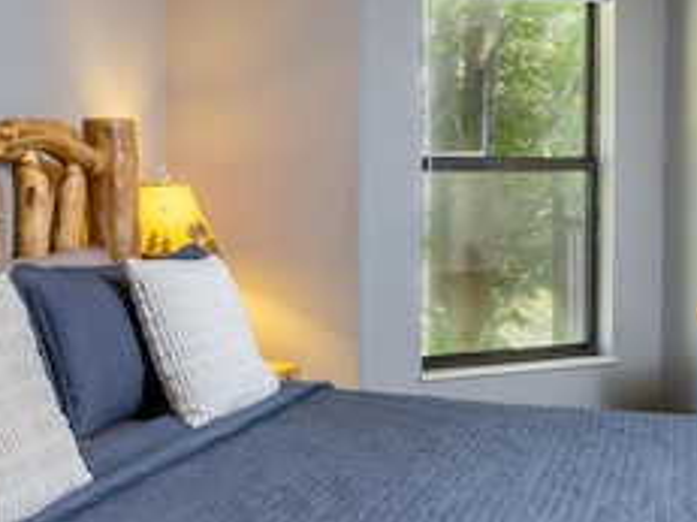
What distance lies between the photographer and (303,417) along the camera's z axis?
2418 mm

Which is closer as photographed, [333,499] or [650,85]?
[333,499]

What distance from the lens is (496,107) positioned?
3783mm

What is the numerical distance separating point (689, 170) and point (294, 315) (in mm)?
1531

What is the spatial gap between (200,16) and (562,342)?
1738 mm

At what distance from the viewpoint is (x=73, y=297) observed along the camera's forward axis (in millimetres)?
2171

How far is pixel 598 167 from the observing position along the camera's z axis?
3955mm

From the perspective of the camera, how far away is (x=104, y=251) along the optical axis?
2975 millimetres

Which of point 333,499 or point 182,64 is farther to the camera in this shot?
point 182,64

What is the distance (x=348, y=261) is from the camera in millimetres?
3405

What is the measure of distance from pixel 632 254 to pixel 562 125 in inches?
21.0

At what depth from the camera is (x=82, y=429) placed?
6.76 feet

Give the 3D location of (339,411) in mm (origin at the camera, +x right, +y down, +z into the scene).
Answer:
(-26, 344, 2469)

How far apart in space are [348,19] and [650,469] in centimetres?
186

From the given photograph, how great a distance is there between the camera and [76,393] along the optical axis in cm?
206

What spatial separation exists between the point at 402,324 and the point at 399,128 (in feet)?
2.08

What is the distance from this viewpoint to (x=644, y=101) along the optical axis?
3.94m

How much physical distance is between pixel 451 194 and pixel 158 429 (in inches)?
71.8

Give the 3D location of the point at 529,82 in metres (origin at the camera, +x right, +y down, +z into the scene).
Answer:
(0.63, -0.63, 3.83)

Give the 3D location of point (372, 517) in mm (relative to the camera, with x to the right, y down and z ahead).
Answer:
(34, 403, 1710)
